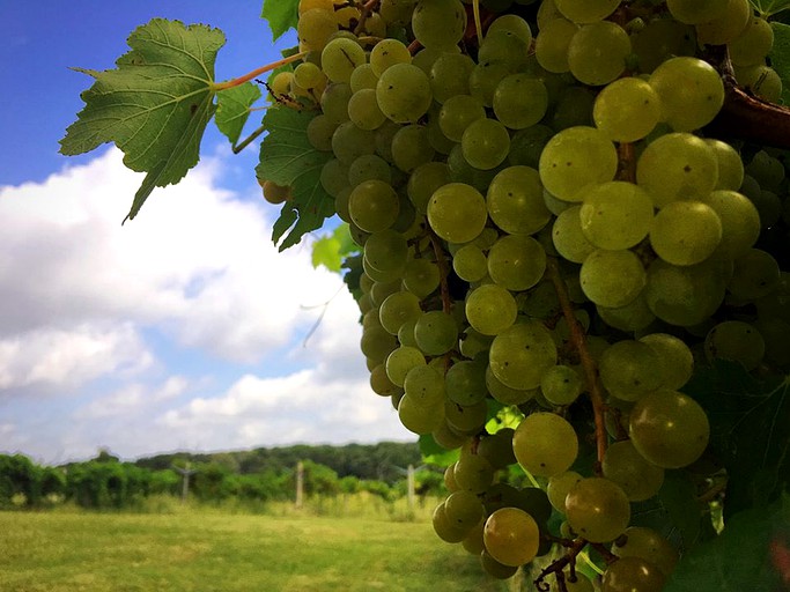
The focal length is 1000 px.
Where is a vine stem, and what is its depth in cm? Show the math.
Location: (583, 354)
Edges: (553, 257), (599, 467)
Span in the image = √((599 - 553)² + (467 - 257)²) = 215 px
Physical span ≈ 4.3 cm
Distance = focal length × physical span / span in the image = 1000 × 4.3 / 215 = 20.0 cm
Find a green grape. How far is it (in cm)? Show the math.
Location: (677, 169)
Edges: (636, 175), (717, 162)
Span in the image = √((717 - 636)² + (175 - 162)²) = 82 px
Physical span ≈ 1.5 cm
Distance = focal length × physical span / span in the image = 1000 × 1.5 / 82 = 18.3 cm
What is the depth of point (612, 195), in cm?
18.3
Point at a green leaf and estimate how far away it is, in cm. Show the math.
Location: (153, 104)
Edges: (127, 217), (194, 26)
Span in the image = √((194 - 127)² + (217 - 26)²) = 202 px
Physical span ≈ 6.1 cm
Distance = focal length × physical span / span in the image = 1000 × 6.1 / 202 = 30.2 cm
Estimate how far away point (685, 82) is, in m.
0.192
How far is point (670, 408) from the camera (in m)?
0.185
